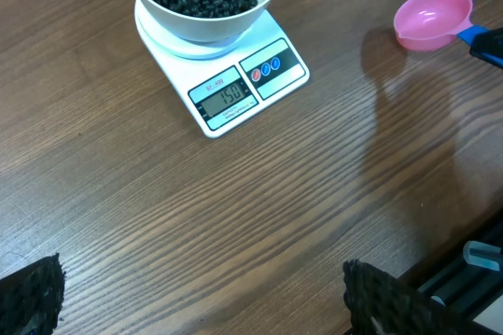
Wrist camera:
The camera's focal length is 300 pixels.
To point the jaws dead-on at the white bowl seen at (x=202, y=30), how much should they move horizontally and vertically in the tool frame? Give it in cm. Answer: 0.8 cm to the left / 6.3 cm up
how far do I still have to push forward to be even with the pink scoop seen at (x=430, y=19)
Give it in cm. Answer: 33.8 cm
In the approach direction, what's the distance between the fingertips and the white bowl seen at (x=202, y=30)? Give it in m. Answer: 0.252 m
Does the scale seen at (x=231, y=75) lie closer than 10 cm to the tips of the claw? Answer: No
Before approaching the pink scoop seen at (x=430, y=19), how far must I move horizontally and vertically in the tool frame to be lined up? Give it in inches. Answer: 10.5 in to the right / 2.9 in up
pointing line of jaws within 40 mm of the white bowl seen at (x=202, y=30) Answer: No
